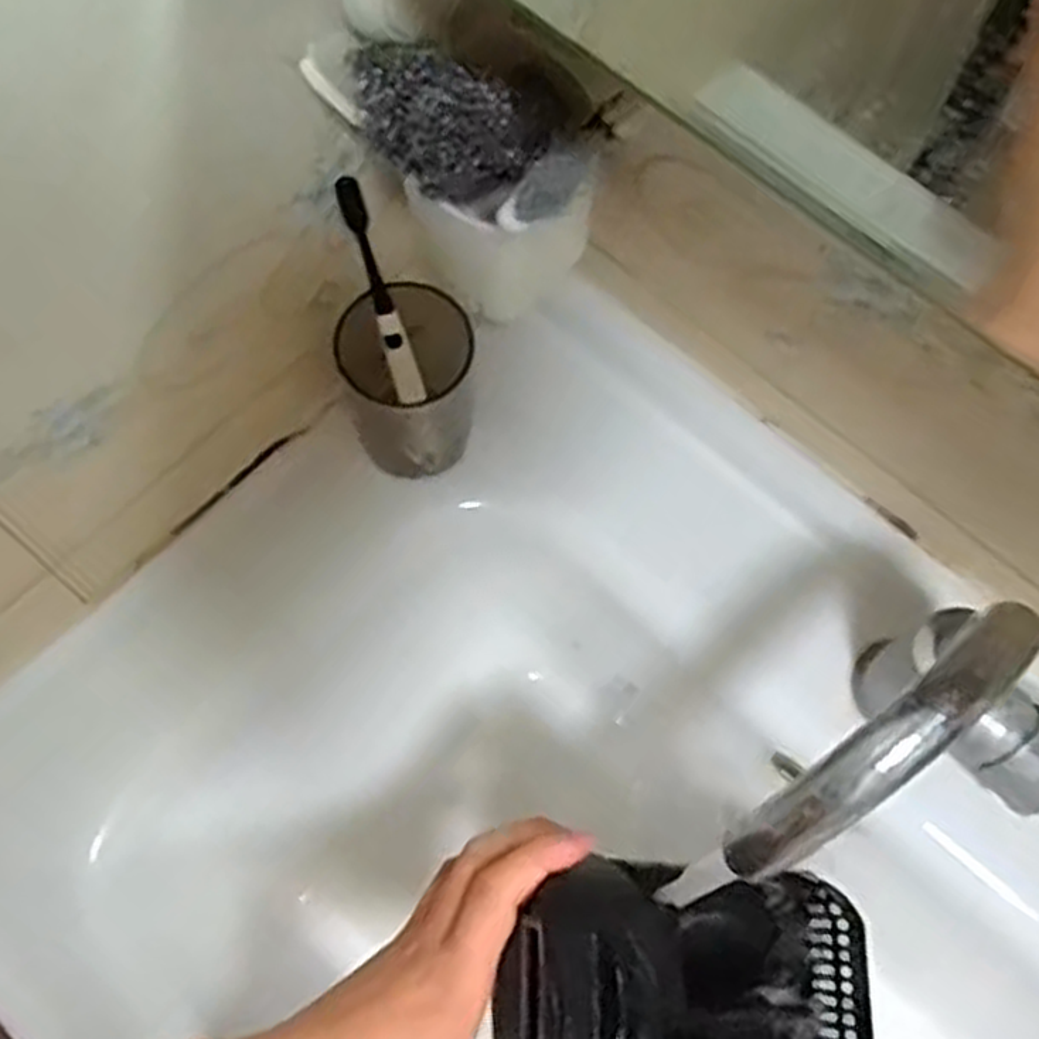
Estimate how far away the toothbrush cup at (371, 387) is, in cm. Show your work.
Edges: (403, 280), (403, 477)
Physical size ≈ 10.7 cm
Size in pixels = 477 − 280 = 197 px
Focal length ≈ 1070 px
Depth = focal length × physical size ÷ size in pixels = 1070 × 10.7 ÷ 197 = 58.1 cm
